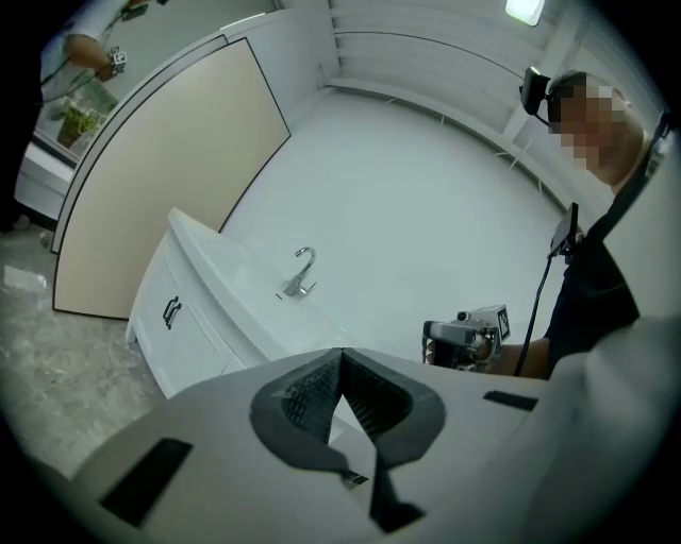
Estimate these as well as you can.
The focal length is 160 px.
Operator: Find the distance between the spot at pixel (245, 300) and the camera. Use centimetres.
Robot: about 38.0 centimetres
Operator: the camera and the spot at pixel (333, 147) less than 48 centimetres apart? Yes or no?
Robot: no
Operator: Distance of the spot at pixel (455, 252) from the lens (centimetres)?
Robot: about 80.9 centimetres
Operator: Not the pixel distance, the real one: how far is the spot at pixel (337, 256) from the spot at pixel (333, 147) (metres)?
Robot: about 0.912 metres
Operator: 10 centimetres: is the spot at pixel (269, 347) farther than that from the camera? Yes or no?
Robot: yes
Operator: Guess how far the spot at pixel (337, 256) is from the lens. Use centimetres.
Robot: about 87.7 centimetres
